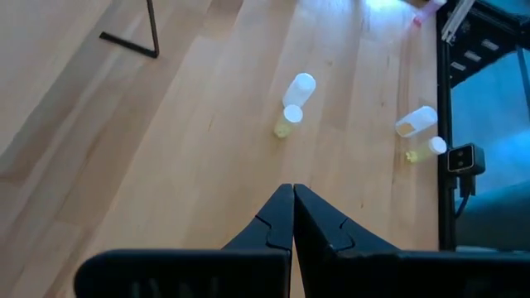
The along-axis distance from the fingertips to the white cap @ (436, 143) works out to 30cm.
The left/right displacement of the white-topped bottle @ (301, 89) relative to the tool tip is 4cm right.
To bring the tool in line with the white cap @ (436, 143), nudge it right.
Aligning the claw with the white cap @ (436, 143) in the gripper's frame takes 25cm right and 7cm down.
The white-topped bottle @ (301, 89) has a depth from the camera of 38cm.
